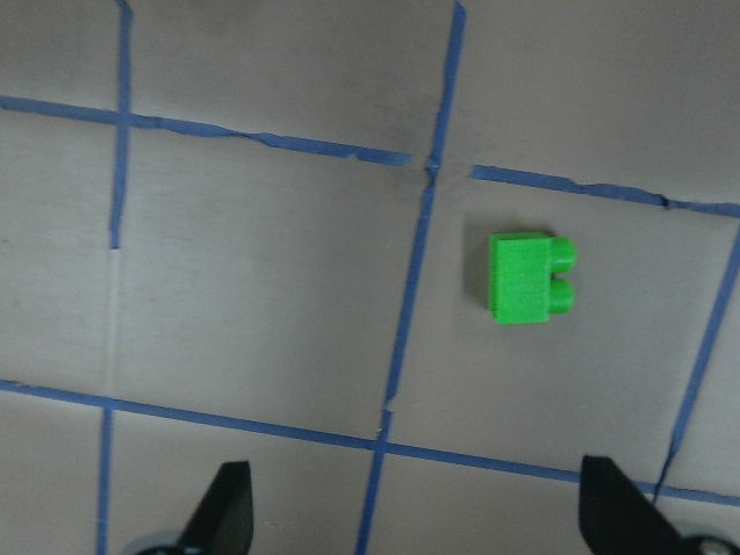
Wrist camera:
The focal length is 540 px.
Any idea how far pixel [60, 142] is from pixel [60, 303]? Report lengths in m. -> Around 0.131 m.
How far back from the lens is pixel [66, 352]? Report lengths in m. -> Looks like 0.459 m.
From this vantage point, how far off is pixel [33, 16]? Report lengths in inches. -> The camera is 15.5 in from pixel [33, 16].
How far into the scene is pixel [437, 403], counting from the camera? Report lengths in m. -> Roughly 0.451 m.
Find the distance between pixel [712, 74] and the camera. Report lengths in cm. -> Roughly 37.7 cm.
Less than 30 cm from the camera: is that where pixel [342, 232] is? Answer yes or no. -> No
